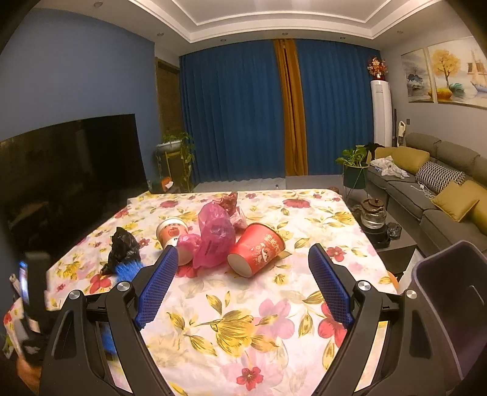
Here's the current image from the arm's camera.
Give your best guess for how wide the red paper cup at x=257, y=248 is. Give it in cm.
Just about 6.3 cm.
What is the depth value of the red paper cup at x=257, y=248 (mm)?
The red paper cup at x=257, y=248 sits about 289 mm away.
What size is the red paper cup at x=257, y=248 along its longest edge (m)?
About 0.097 m.
